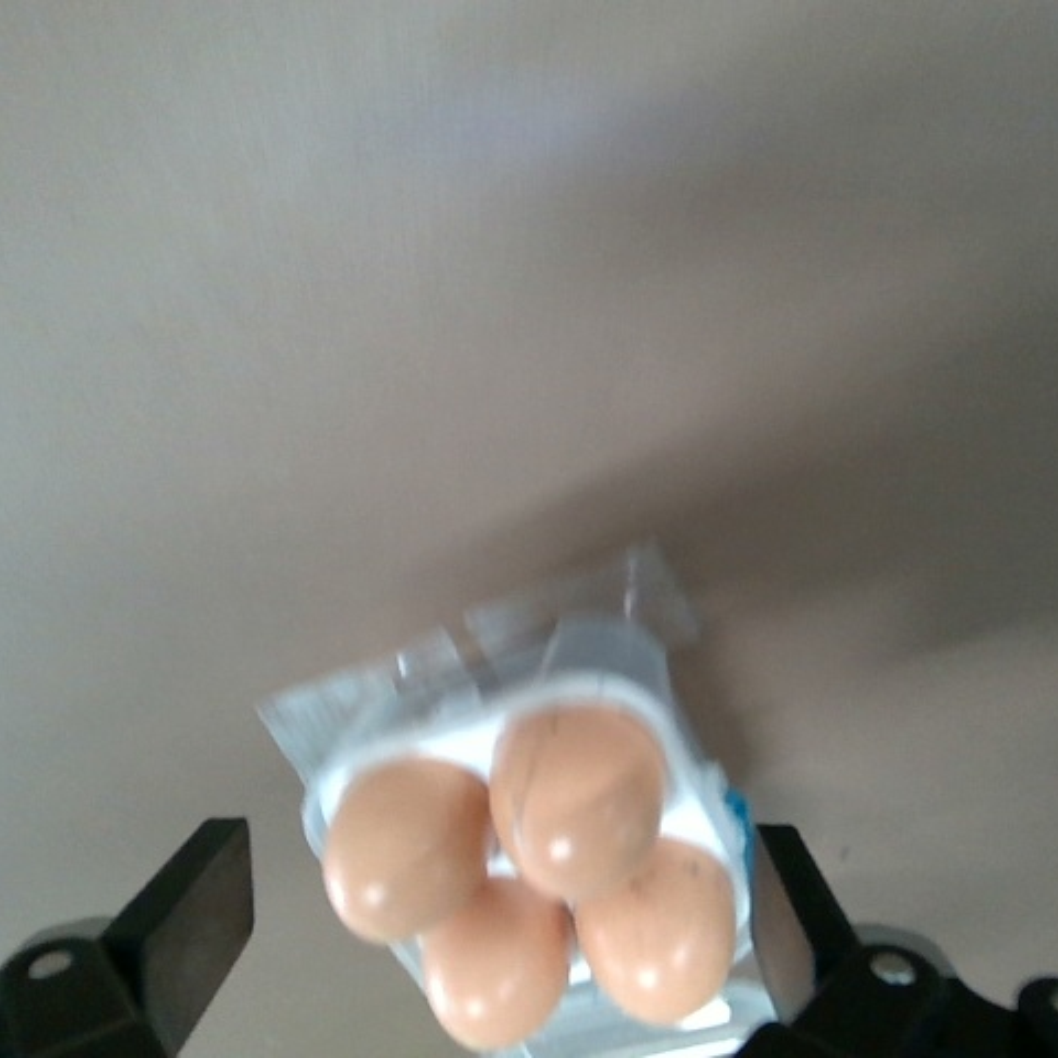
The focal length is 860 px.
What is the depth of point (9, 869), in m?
0.30
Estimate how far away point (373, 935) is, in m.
0.21
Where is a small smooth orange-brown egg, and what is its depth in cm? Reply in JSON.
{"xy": [499, 957], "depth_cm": 21.6}
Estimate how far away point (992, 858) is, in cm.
24.8
